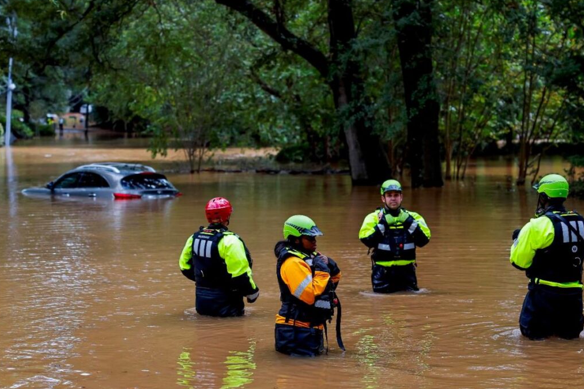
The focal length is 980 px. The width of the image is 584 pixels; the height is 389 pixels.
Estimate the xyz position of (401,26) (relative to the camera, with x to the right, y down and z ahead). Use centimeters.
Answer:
(271, -414, 2402)

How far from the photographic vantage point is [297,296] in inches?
294

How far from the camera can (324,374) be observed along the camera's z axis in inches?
288

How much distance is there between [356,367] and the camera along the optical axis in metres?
7.55

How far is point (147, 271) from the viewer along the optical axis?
12.9 meters

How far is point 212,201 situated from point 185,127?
2610 centimetres

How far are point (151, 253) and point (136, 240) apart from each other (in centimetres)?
162

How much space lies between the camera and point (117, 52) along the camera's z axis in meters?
33.6

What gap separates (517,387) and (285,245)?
2.05m

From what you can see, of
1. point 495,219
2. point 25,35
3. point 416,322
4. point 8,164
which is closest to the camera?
point 416,322

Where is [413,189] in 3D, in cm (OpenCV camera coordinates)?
(322, -12, 2586)

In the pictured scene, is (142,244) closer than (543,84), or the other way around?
(142,244)

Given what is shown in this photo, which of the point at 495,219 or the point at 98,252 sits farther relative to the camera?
the point at 495,219

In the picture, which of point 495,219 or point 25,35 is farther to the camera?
point 25,35

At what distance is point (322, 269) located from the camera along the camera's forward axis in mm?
7501

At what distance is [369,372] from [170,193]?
1688 cm

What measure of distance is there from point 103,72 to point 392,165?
9432 millimetres

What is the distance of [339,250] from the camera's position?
14685mm

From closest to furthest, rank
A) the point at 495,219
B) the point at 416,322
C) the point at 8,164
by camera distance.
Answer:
the point at 416,322 → the point at 495,219 → the point at 8,164

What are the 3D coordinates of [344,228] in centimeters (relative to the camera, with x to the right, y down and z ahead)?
(95, 61, 1755)

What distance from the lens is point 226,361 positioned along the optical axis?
25.6ft

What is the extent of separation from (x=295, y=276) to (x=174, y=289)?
425 centimetres

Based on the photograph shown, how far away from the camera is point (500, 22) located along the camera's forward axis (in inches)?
1034
